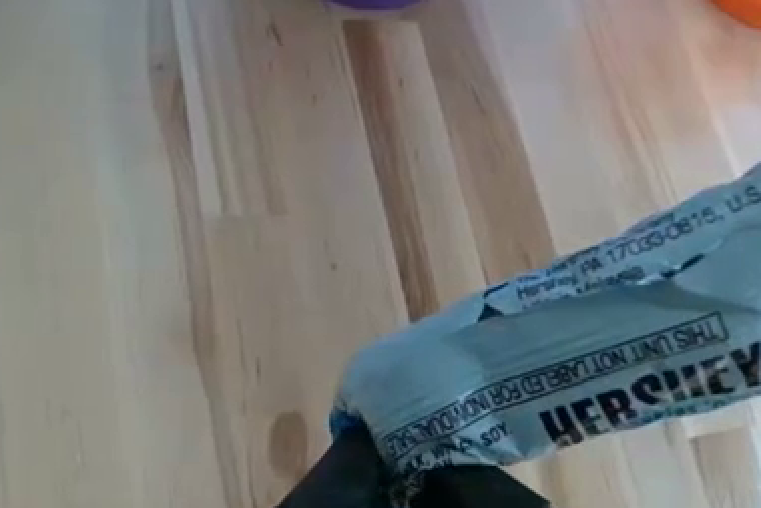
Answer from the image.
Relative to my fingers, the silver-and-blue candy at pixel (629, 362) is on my right.
